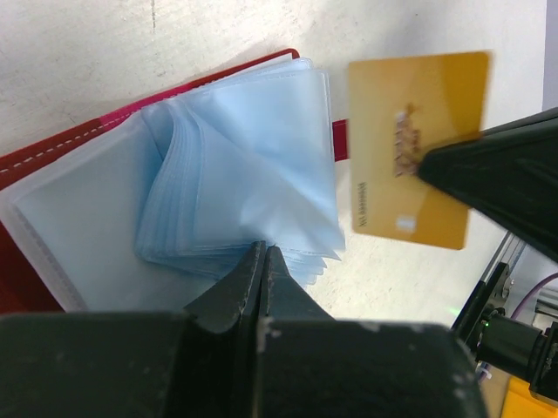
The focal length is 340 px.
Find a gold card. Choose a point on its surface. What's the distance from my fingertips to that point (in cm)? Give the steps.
Where the fingertips would meet: pixel (265, 252), depth: about 14.9 cm
Gold card: pixel (415, 104), depth: about 13.7 cm
Ahead = object depth - fingertip depth = 13.7 - 14.9 = -1.2 cm
Right of the fingertips: about 6.0 cm
Down from the fingertips: about -6.1 cm
Total distance = sqrt(ahead^2 + right^2 + down^2) = sqrt((-1.2)^2 + 6.0^2 + (-6.1)^2) = 8.6 cm
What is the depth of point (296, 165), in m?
0.149
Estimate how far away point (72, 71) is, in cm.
10.6
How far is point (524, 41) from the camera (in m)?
0.357
